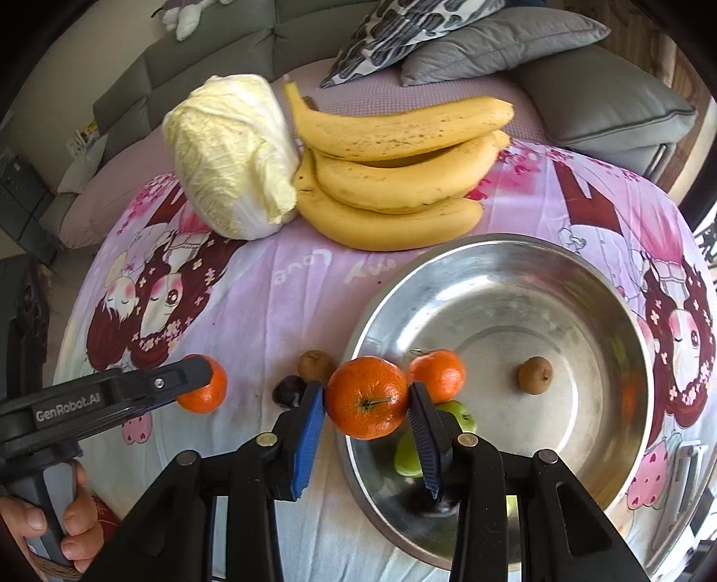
Find a steel bowl and give the pixel. Not visible? Then just say "missing".
x=516, y=309
At which pixel can you see a napa cabbage, and how far away, in inches? Not visible? Then just say "missing".
x=233, y=157, 6 inches
Where in the image do you see a dark plum, and how far from the camera (in inches)? Not visible? Then just say "missing".
x=289, y=391, 7 inches
Give a pixel on a tangerine, and its distance along the optical axis in inches. Not visible? Then just say "missing".
x=437, y=374, 6 inches
